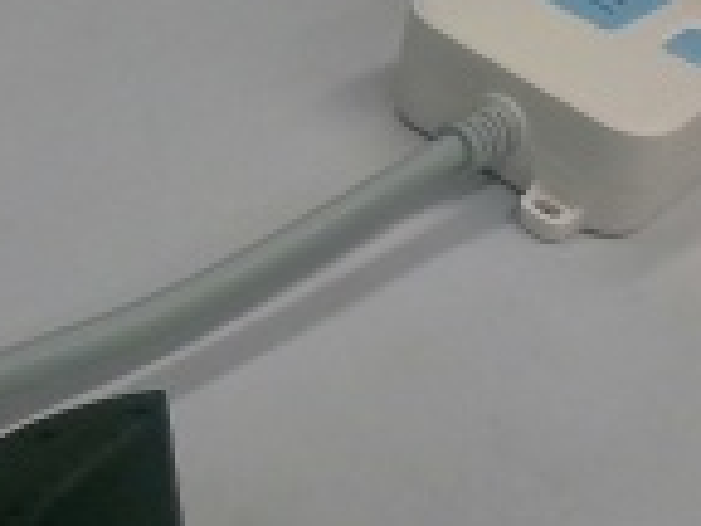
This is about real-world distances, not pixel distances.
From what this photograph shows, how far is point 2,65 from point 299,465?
13.3 cm

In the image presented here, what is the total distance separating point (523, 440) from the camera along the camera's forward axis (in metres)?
0.190

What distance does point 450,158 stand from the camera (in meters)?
0.230

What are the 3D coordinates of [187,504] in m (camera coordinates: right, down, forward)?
(-0.025, 0.039, 0.177)

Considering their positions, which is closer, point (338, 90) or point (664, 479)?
point (664, 479)

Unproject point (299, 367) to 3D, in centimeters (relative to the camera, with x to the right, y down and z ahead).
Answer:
(-0.9, 1.9, 20.0)

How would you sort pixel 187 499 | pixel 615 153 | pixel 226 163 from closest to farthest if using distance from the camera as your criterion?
pixel 187 499 → pixel 615 153 → pixel 226 163

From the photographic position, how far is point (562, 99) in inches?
8.91

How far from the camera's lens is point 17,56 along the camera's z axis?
27.0 cm

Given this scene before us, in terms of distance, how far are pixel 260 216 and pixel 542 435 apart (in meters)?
0.079

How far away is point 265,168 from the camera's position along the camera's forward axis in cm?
24.6

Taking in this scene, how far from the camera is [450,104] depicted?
0.816 ft

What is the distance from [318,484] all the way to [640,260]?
0.310 feet

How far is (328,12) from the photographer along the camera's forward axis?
30.3 cm

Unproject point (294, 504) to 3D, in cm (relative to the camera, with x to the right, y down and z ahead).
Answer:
(-0.9, 4.0, 17.7)

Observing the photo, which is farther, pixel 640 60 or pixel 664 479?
pixel 640 60

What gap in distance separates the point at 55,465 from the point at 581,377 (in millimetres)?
142

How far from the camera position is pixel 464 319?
0.214 metres

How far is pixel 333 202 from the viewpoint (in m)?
0.219

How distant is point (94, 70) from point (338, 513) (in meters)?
0.137

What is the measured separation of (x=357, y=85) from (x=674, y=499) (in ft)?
0.457

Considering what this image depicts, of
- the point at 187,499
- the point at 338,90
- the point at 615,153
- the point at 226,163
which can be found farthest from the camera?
the point at 338,90
